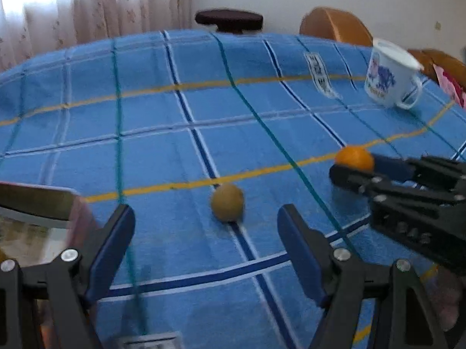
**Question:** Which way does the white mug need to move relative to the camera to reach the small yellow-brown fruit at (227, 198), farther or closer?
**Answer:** Closer.

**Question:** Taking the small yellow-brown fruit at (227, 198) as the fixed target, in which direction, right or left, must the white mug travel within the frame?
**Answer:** Left.

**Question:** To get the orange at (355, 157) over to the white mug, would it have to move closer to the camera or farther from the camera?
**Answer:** Farther.

